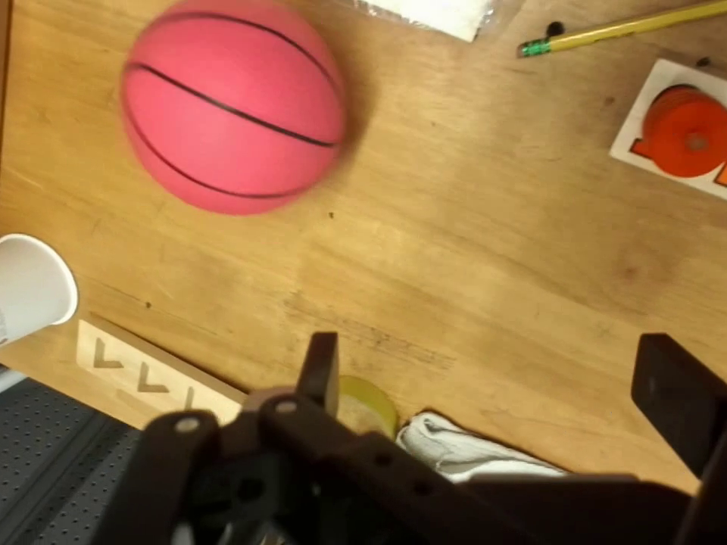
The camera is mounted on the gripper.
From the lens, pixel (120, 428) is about 1.166 m away.
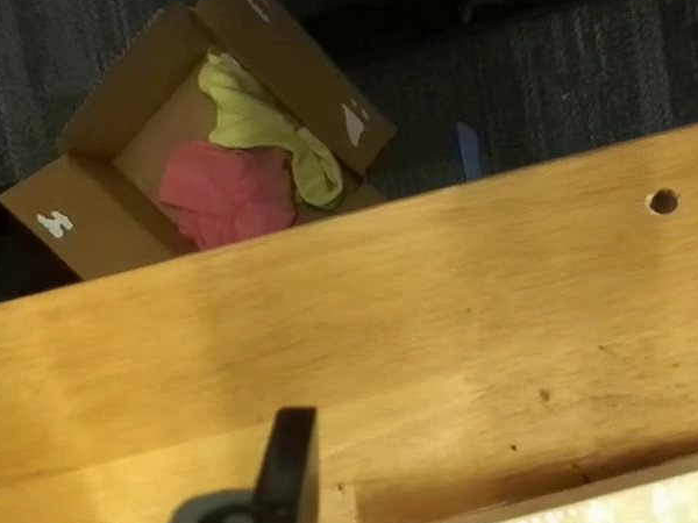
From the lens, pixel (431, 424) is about 0.312 m away.
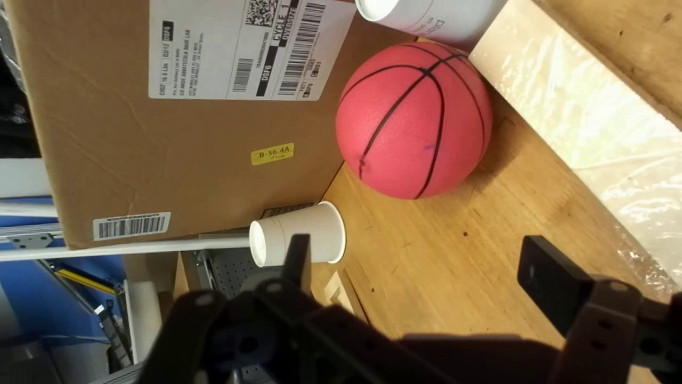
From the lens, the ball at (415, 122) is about 0.255 m away.
